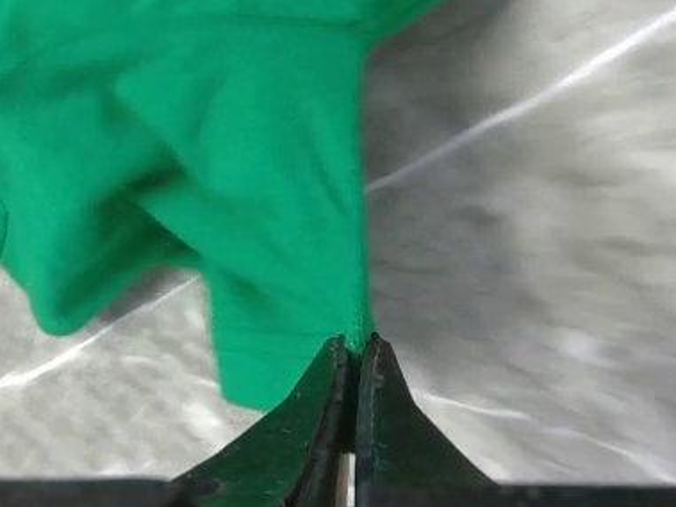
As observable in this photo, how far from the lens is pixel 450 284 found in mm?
210

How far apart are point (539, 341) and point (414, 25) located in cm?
9.7

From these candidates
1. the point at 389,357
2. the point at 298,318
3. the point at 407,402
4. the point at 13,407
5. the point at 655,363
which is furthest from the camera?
the point at 13,407

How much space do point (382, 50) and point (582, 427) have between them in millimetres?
125

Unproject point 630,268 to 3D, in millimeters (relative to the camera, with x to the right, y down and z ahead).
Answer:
(80, 4, 187)

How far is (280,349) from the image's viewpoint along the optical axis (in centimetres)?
22.4

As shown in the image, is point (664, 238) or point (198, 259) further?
point (198, 259)

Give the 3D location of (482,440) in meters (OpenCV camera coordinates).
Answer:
(0.046, 0.059, 0.217)

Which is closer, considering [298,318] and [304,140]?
[304,140]

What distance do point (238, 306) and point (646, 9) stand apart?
0.14m

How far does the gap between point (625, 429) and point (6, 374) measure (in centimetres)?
24.3

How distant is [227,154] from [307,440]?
11.4 centimetres

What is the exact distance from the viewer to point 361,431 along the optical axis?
0.308 ft

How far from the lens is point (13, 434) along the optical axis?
1.005ft

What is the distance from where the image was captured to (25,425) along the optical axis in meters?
0.30

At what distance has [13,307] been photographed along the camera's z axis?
28.7 centimetres

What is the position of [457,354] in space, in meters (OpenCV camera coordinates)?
(0.037, 0.031, 0.214)

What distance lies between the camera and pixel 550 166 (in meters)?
0.19

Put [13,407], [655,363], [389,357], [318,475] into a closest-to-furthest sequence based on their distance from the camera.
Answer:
[318,475] → [389,357] → [655,363] → [13,407]

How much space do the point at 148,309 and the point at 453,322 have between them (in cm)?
11.4

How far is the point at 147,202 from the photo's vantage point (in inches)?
8.22

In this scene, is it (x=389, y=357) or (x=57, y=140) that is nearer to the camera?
(x=389, y=357)

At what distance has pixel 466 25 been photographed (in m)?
0.19
